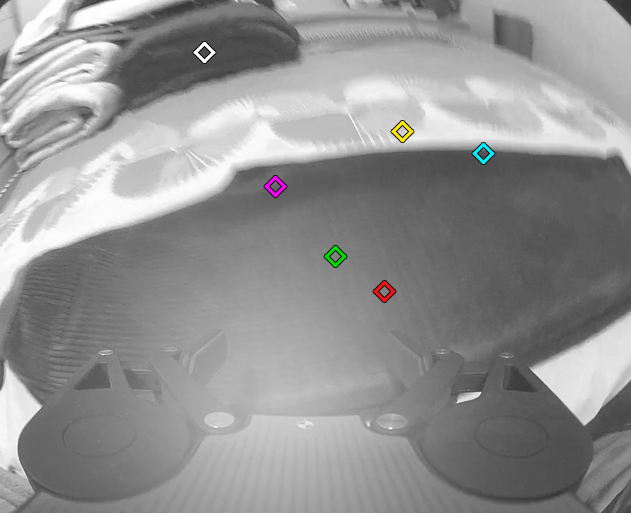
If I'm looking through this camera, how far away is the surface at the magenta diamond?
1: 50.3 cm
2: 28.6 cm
2
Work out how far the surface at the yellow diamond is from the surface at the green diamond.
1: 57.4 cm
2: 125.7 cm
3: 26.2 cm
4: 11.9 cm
3
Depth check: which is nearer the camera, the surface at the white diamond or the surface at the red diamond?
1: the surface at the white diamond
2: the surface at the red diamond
2
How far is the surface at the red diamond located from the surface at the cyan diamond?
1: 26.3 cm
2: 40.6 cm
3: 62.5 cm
1
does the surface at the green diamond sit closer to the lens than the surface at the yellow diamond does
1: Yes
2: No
1
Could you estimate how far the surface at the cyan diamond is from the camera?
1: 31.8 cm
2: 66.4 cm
1
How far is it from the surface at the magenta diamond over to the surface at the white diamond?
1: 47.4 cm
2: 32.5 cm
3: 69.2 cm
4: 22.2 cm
3
